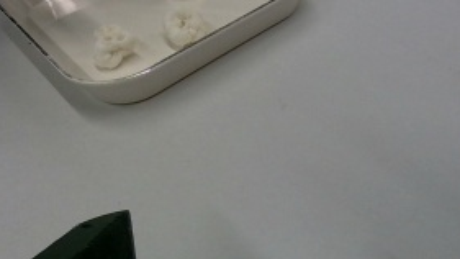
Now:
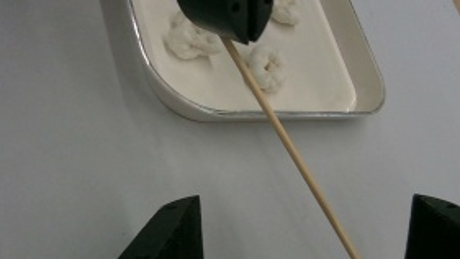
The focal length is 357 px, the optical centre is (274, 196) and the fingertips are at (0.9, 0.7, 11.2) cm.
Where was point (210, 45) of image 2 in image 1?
[122, 40]
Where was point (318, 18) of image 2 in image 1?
out of view
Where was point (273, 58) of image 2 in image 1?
[183, 15]
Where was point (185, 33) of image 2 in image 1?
[100, 46]
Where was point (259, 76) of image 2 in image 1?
[178, 35]
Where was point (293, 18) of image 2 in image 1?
out of view
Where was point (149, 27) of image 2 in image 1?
[76, 58]
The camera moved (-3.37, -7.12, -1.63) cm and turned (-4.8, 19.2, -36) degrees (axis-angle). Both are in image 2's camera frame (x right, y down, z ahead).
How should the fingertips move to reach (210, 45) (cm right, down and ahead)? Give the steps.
In image 1: (122, 40)
Lens distortion: small
With the camera's turn undone = (122, 40) rotated by (4.8, -19.2, 36) degrees = (122, -143)
Disparity in y = -143 - 45 = -188 px
Pixels from centre = -143 - 196 = -339 px
Depth = (focal length * move down - pixels from centre * move ahead) / disparity = (357 * (-7.12) - (-339) * (-1.63)) / (-188) = (-2541.84 - 552.57) / (-188) = -3094.41 / (-188) = 16.5 cm
Right of the camera = (x - centre x) * depth / focal length = (210 - 274) * 16.5 / 357 = -3.0 cm
Down from the camera = (y - centre y) * depth / focal length = (45 - 196) * 16.5 / 357 = -7.0 cm
Offset = (right, down, depth) - fingertips = (-3.0, -7.0, 16.5) - (0.9, 0.7, 11.2) = (-3.9, -7.7, 5.3) cm
If I closed now, would that point be between the fingertips? no
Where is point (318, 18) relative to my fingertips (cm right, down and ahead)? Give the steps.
In image 1: out of view, so can't triangulate
Estimated depth ≈ 23.9 cm
Right of the camera = (x - centre x) * depth / focal length = (318 - 274) * 23.9 / 357 = 2.9 cm
Down from the camera = (y - centre y) * depth / focal length = (18 - 196) * 23.9 / 357 = -11.9 cm
Offset = (right, down, depth) - fingertips = (2.9, -11.9, 23.9) - (0.9, 0.7, 11.2) = (2.0, -12.6, 12.7) cm
If I closed now, would that point be between the fingertips? no
